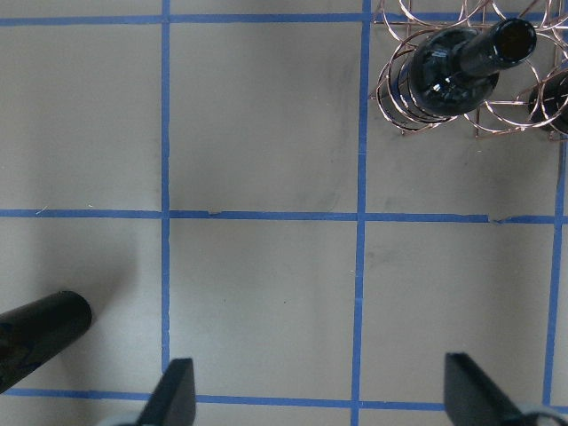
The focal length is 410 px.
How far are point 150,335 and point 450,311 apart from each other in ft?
1.247

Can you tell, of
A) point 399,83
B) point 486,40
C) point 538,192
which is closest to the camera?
point 486,40

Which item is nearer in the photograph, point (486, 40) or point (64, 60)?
point (486, 40)

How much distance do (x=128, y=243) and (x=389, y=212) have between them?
0.329 metres

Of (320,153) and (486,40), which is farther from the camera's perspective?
(320,153)

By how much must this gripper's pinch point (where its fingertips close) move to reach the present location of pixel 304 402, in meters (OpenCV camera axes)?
(0.009, 0.186, 0.364)

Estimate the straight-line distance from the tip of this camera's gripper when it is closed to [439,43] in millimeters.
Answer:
277

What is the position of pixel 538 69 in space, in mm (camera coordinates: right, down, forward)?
(293, -166, 480)

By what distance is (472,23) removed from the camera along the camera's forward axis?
48.1 centimetres

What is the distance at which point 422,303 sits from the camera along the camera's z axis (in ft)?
1.667

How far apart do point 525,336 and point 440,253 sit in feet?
0.489

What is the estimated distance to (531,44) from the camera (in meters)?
0.242

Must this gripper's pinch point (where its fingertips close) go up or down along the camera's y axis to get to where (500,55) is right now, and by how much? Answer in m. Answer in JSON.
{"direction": "up", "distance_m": 0.153}

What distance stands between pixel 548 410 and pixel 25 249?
0.695 metres

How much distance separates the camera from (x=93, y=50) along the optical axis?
0.505 m

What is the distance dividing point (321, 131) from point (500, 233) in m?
0.251

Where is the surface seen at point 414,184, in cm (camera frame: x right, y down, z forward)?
(15.3, -3.2, 49.8)

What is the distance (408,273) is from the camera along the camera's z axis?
50.6 centimetres

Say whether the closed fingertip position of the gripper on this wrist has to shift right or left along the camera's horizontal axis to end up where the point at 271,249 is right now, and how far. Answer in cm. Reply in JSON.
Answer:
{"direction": "left", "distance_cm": 3.3}

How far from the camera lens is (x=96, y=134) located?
51.2 centimetres

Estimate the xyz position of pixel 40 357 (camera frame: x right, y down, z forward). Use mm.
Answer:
(-260, 154, 427)

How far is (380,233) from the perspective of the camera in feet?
1.655

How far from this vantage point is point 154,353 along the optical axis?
52.9cm

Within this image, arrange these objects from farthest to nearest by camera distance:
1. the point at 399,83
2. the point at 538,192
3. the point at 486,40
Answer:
the point at 538,192 > the point at 399,83 > the point at 486,40

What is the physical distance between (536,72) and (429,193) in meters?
0.188

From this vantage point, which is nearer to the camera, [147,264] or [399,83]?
[399,83]

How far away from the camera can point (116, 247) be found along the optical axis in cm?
52.1
